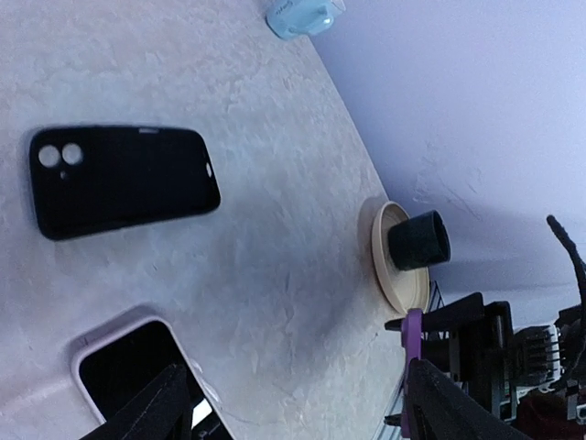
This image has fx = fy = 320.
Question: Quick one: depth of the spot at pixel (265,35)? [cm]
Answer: 44.2 cm.

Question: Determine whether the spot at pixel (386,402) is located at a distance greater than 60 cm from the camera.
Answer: No.

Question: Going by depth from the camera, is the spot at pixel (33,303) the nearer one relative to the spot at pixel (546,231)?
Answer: Yes.

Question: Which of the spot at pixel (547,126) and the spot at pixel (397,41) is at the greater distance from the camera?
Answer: The spot at pixel (397,41).

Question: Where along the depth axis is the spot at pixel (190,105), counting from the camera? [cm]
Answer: 28.6 cm.

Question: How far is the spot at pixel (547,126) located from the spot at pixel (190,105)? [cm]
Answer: 60.3 cm.

